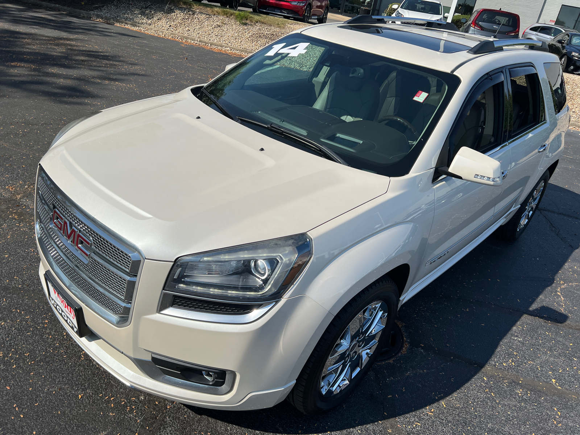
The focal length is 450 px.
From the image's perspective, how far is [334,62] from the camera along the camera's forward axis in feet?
10.6

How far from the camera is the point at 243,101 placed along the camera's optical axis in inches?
122

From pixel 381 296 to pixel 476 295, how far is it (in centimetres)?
187

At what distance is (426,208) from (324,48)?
1534 mm

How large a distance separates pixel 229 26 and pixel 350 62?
38.9ft

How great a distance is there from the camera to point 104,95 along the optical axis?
6.81 metres

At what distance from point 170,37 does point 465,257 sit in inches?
436

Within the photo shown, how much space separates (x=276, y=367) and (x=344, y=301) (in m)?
0.42

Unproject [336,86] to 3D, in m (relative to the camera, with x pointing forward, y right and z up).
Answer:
(3.11, 0.32, 0.91)

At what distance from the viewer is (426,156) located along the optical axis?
8.52 feet

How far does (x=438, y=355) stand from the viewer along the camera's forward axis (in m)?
3.12

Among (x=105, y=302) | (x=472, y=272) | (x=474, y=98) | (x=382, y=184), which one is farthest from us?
(x=472, y=272)

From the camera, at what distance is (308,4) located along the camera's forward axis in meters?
16.6

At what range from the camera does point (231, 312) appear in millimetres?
1867

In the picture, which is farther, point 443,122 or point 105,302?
point 443,122

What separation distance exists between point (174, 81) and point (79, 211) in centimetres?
688

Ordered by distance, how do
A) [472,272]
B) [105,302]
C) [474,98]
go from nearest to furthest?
[105,302], [474,98], [472,272]

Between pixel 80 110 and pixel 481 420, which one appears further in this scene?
pixel 80 110

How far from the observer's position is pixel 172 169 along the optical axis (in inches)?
88.8

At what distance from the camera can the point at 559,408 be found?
112 inches

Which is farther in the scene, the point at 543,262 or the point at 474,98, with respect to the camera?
the point at 543,262

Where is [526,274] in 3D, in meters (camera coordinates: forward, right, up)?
(4.38, 2.33, -0.56)

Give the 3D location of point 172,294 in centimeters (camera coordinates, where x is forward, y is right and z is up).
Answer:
(185, -49, -32)
